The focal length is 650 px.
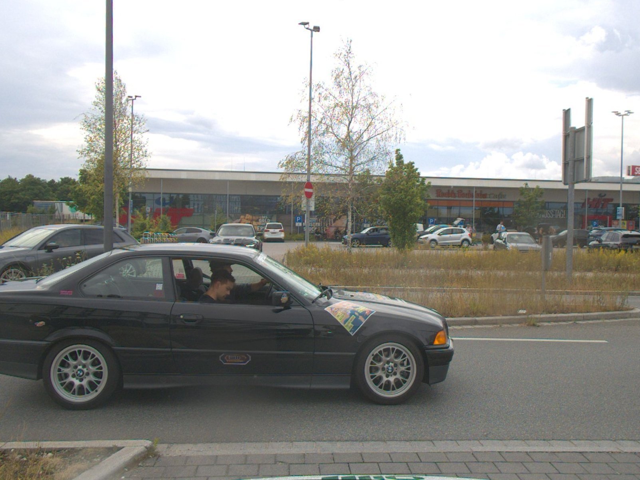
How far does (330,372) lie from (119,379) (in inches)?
70.6

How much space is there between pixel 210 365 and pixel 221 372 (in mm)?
124

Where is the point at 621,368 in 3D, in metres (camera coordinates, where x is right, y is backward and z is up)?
(3.39, -7.20, -1.38)

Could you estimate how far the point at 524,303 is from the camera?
10.7m

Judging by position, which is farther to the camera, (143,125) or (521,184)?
(521,184)

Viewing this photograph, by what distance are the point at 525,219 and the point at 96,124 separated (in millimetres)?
50651

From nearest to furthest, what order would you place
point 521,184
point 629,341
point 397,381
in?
point 397,381, point 629,341, point 521,184

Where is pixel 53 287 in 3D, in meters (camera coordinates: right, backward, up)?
(-2.45, -6.03, -0.41)

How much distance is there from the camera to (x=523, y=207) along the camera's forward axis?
6644 centimetres

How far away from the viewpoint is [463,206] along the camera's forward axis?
71.9 metres

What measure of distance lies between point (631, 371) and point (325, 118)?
1859cm

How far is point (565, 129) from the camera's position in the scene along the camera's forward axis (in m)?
18.3

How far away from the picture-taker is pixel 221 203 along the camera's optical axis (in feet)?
225

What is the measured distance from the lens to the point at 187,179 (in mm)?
63611

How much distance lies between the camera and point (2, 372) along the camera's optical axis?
555 cm

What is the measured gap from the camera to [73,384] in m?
5.57

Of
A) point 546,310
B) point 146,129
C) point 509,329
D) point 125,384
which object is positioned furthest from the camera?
point 146,129

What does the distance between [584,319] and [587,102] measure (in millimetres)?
7977

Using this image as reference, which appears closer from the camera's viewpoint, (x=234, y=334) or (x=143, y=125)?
(x=234, y=334)

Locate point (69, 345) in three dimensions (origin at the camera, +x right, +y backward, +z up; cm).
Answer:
(-213, -556, -85)

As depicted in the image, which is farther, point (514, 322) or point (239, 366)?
point (514, 322)

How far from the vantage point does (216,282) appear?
7.15 meters

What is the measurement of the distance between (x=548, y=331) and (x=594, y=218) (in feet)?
231
